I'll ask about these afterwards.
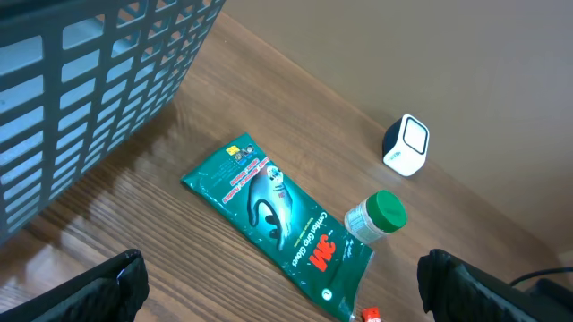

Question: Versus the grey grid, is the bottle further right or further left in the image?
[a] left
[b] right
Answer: [b] right

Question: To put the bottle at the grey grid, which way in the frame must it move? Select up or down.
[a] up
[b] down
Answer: [a] up

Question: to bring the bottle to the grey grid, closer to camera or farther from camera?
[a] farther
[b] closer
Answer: [b] closer

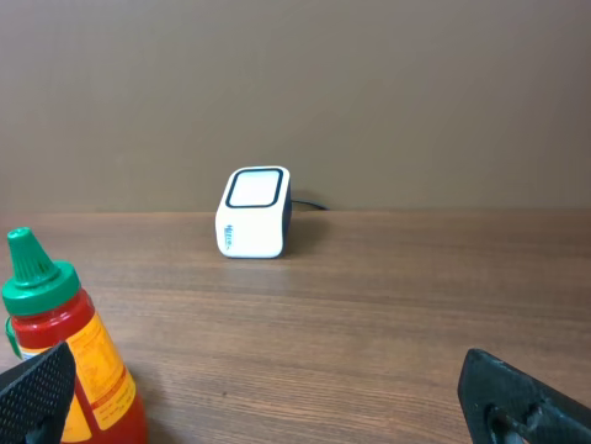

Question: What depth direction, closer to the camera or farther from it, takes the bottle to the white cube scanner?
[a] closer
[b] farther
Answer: [b] farther

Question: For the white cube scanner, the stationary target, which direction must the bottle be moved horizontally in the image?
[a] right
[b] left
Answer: [a] right

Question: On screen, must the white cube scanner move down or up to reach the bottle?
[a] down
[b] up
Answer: [a] down

